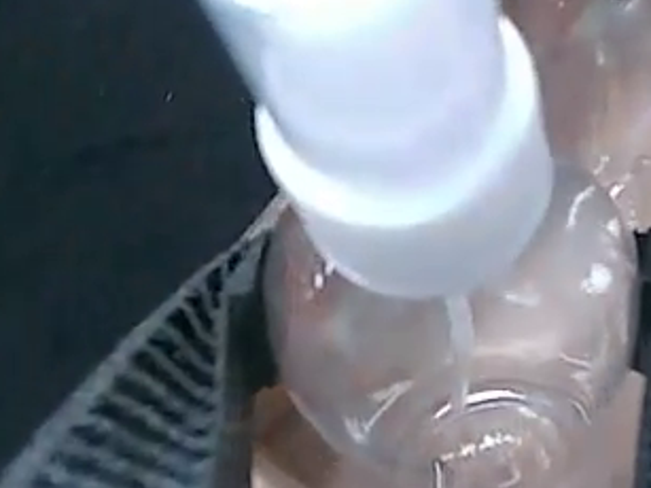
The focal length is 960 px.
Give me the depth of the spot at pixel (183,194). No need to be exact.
Roughly 220 mm.

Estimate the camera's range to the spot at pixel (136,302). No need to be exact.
The camera is 212 mm from the spot at pixel (136,302).

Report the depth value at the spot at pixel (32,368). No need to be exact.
It's 212 mm away.

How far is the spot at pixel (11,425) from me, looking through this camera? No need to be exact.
About 207 mm.

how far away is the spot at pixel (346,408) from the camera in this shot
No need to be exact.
That's 110 mm.

